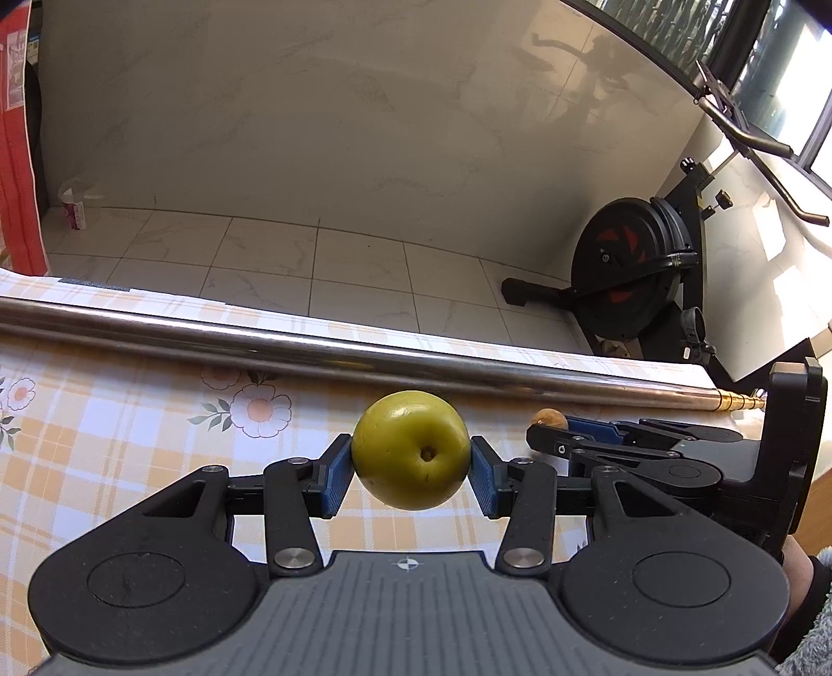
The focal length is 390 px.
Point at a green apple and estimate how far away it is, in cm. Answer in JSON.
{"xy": [411, 450], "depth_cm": 12.8}
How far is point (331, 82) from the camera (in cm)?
87.7
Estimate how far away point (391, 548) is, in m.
0.194
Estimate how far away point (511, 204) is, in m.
1.247
